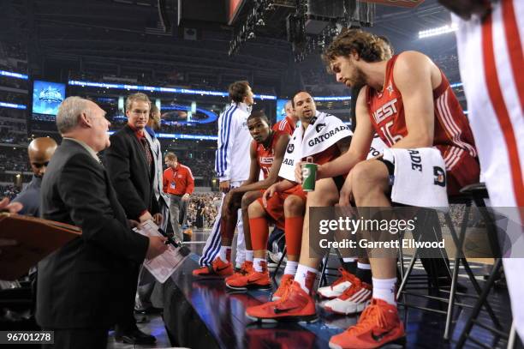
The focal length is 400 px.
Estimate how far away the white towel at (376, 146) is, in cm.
269.5
